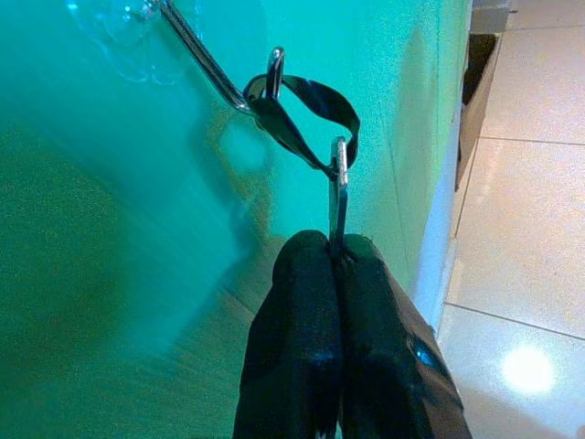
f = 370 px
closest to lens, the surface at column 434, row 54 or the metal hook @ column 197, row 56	The metal hook @ column 197, row 56
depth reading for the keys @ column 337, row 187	8.6 centimeters
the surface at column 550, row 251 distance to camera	88.3 centimeters
